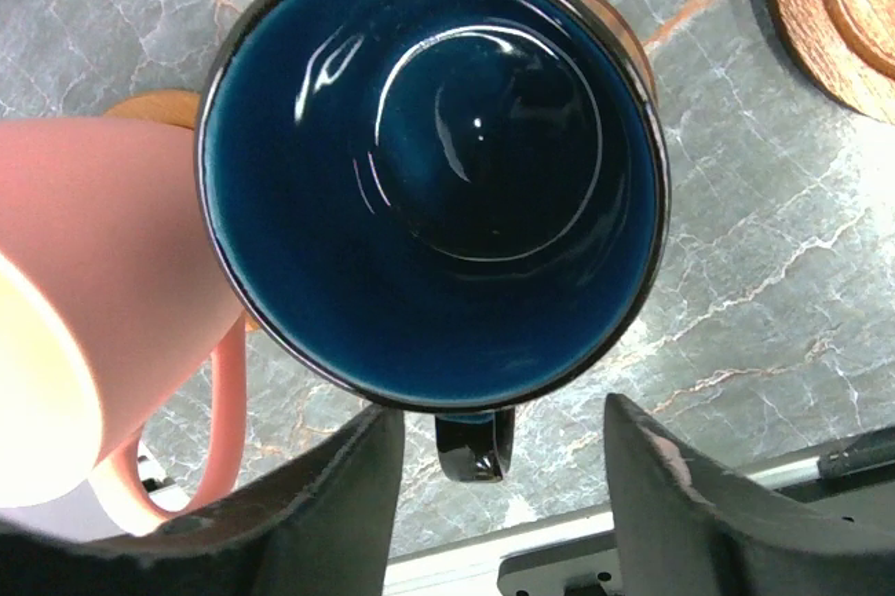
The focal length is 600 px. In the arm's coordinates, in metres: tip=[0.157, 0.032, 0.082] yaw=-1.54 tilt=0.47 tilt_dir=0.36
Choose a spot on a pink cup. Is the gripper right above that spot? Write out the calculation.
Pink cup: at (76, 300)
Going straight down, the gripper lands at: (501, 403)
Offset right in the image ≈ -0.079 m
Offset up in the image ≈ 0.037 m
Image right, in the arm's axes = (cos(yaw), sin(yaw)) = (cos(-1.54), sin(-1.54)) = (0.031, -1.000)
Image up, in the arm's axes = (-sin(yaw), cos(yaw)) = (1.000, 0.031)
Move = offset right * image right + offset up * image up = -0.079 * (0.031, -1.000) + 0.037 * (1.000, 0.031) = (0.035, 0.080) m
New position = tip + move = (0.157, 0.032) + (0.035, 0.080) = (0.192, 0.112) m
Length of the move = sqrt(0.035^2 + 0.080^2) = 0.087 m
Lined up (within 0.02 m)? 0.087 >= 0.02, so no
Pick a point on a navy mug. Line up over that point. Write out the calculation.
Navy mug: at (433, 172)
Going straight down, the gripper lands at: (501, 403)
Offset right in the image ≈ -0.028 m
Offset up in the image ≈ 0.048 m
Image right, in the arm's axes = (cos(yaw), sin(yaw)) = (cos(-1.54), sin(-1.54)) = (0.031, -1.000)
Image up, in the arm's axes = (-sin(yaw), cos(yaw)) = (1.000, 0.031)
Move = offset right * image right + offset up * image up = -0.028 * (0.031, -1.000) + 0.048 * (1.000, 0.031) = (0.047, 0.029) m
New position = tip + move = (0.157, 0.032) + (0.047, 0.029) = (0.204, 0.061) m
Length of the move = sqrt(0.047^2 + 0.029^2) = 0.055 m
Already lined up (within 0.02 m)? 0.055 >= 0.02, so no
